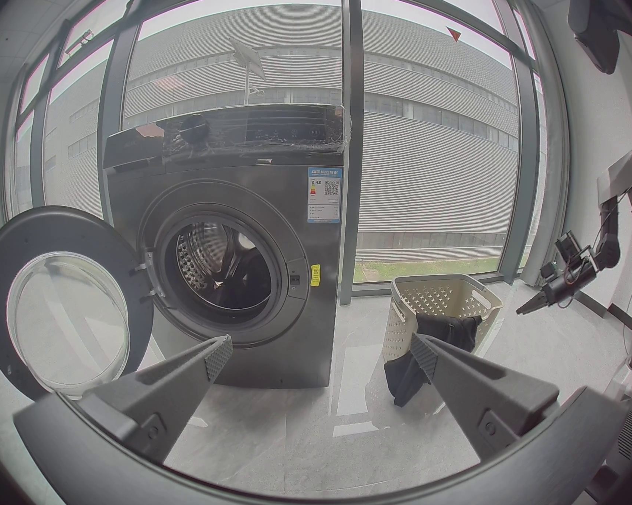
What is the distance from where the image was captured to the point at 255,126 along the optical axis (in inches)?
12.14

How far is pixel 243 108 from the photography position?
0.299 m

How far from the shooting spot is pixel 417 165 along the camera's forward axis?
942mm

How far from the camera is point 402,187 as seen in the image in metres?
0.984

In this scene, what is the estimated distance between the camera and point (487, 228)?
1136mm

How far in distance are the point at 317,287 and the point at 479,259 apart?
59.25 inches

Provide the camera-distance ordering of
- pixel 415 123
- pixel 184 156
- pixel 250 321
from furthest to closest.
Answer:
pixel 415 123, pixel 250 321, pixel 184 156

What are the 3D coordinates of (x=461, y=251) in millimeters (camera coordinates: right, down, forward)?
(1048, 1, 1184)

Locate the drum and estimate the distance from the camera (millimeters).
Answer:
[240,282], 587 millimeters

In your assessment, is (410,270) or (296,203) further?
(410,270)

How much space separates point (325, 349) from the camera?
528 millimetres

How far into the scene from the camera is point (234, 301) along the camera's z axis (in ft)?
1.859

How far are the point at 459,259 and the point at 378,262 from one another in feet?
2.198

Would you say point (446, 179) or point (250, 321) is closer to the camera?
point (250, 321)

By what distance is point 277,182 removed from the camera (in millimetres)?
353

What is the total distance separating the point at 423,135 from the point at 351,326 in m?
1.115

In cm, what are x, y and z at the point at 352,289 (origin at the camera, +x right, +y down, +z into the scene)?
(22.2, 23.0, 116.3)

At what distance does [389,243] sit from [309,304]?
2.685 ft
